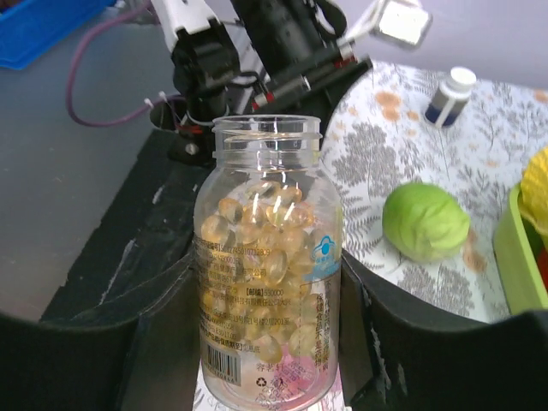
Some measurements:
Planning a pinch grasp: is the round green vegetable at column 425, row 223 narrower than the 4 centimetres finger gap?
No
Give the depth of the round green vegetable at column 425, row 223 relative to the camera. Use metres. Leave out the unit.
0.35
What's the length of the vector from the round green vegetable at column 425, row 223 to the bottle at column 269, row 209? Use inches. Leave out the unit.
12
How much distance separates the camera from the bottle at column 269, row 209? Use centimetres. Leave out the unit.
10
